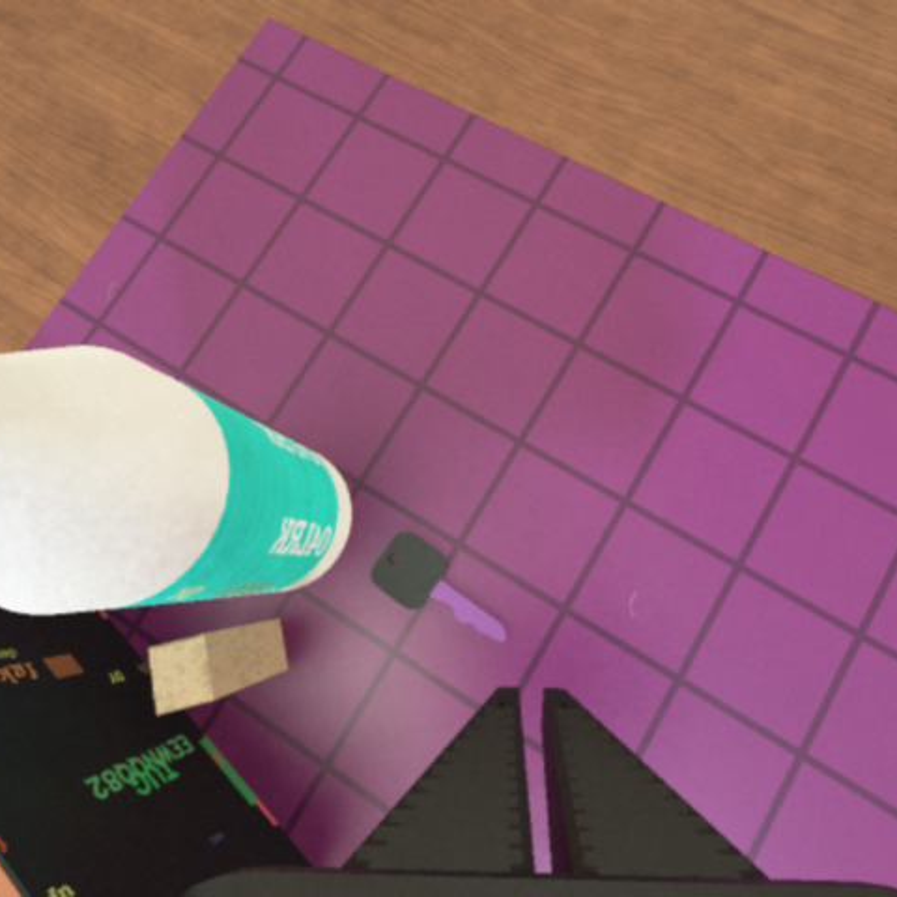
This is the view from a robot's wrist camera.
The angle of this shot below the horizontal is 76°.
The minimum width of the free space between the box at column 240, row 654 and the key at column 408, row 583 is 4 cm.
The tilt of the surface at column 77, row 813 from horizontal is 90°.
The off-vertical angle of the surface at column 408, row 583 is 90°.
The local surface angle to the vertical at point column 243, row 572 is 0°.
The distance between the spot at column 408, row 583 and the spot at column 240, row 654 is 6 cm.
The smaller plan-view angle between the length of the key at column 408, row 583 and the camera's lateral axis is 35°.
